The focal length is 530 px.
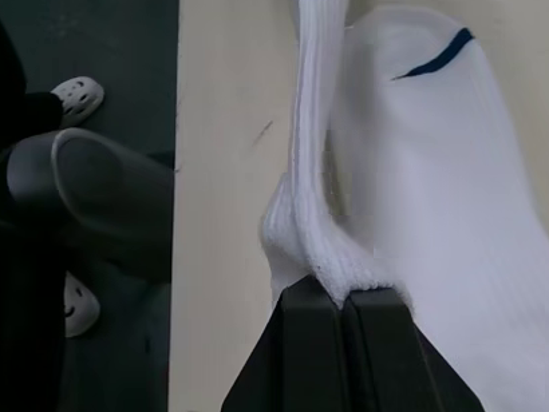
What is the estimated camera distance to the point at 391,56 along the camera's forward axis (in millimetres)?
263

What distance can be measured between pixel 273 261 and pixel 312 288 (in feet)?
0.070

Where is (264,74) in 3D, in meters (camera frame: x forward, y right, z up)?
(0.271, -0.005, 0.067)

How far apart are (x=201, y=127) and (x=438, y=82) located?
0.116 m

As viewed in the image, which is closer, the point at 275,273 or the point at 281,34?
the point at 275,273

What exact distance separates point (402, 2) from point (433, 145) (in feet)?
0.309

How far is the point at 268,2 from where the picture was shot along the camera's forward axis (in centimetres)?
29.6

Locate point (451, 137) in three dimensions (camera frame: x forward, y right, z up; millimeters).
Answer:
(236, 80, 31)

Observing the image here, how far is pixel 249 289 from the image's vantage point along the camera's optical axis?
8.49 inches

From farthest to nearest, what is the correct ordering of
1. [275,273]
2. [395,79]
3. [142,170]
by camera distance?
[142,170], [395,79], [275,273]

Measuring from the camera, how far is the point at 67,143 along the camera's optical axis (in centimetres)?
40.0

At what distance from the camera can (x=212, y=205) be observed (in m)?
0.237

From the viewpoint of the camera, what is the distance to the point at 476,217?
0.709 ft

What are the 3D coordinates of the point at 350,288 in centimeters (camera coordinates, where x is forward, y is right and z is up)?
(8.2, 1.2, -1.3)

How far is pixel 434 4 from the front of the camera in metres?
0.278

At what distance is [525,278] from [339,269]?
0.484 ft

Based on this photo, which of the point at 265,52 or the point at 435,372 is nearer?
the point at 435,372

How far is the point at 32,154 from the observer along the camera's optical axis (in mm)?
388

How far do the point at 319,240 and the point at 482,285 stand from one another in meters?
0.135

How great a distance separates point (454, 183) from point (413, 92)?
53 mm

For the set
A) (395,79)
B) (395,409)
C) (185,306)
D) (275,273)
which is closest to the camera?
(395,409)

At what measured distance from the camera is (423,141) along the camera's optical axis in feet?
0.777

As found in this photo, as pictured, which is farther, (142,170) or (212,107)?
(142,170)
